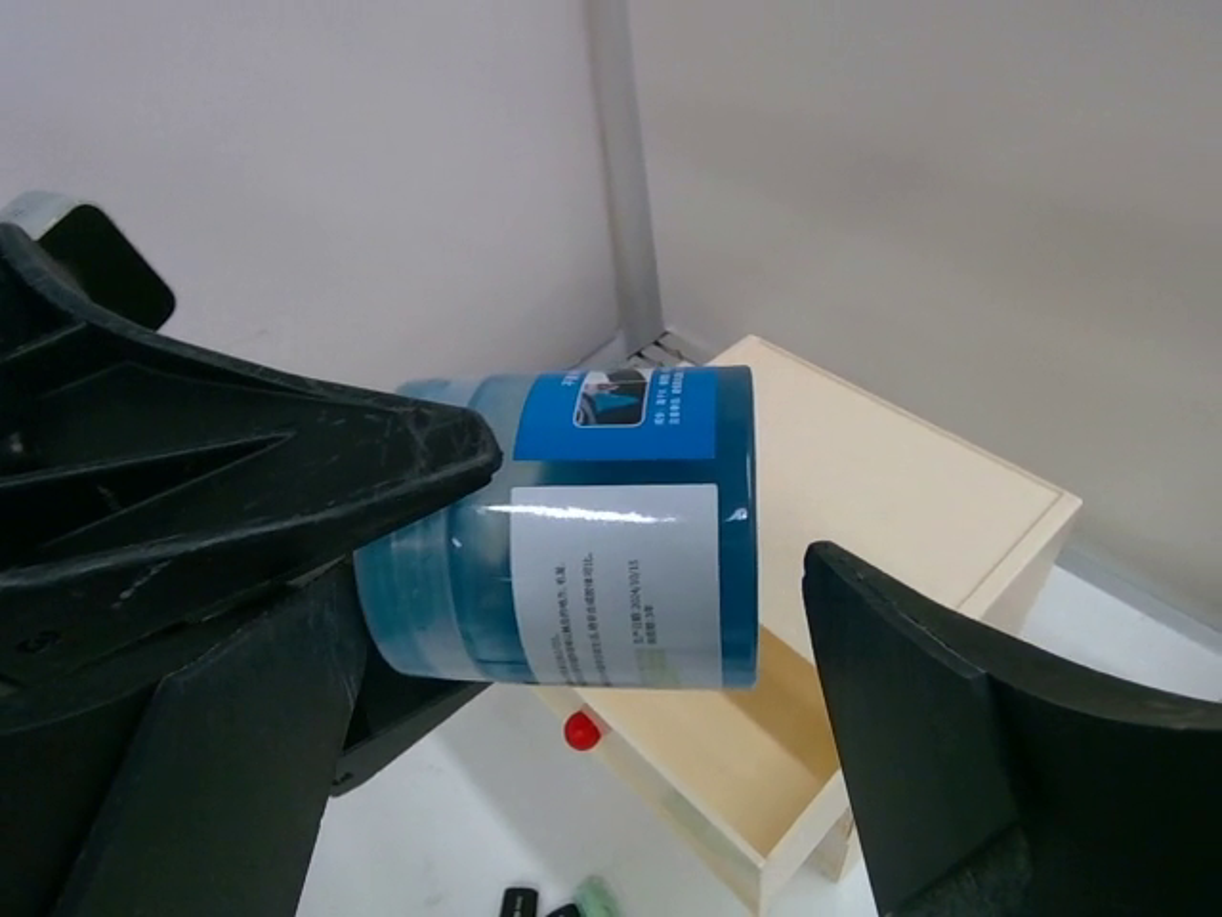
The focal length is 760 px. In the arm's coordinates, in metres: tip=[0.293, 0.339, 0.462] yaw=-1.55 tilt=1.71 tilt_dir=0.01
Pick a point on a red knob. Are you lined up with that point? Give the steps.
Red knob: pixel (583, 734)
Going straight down, the gripper lands at: (588, 561)
Offset right in the image: about -0.038 m
Offset up in the image: about 0.088 m, ignoring height (the point only appears below the landing spot because of the viewpoint)
Image right, in the arm's axes = (cos(yaw), sin(yaw)) = (cos(-1.55), sin(-1.55)) = (0.021, -1.000)
Image up, in the arm's axes = (-sin(yaw), cos(yaw)) = (1.000, 0.021)
Move = offset right * image right + offset up * image up = -0.038 * (0.021, -1.000) + 0.088 * (1.000, 0.021) = (0.087, 0.040) m
New position = tip + move = (0.293, 0.339) + (0.087, 0.040) = (0.380, 0.379) m
Distance to move = sqrt(0.087^2 + 0.040^2) = 0.096 m
Lined up (within 0.02 m)? 0.096 >= 0.02, so no
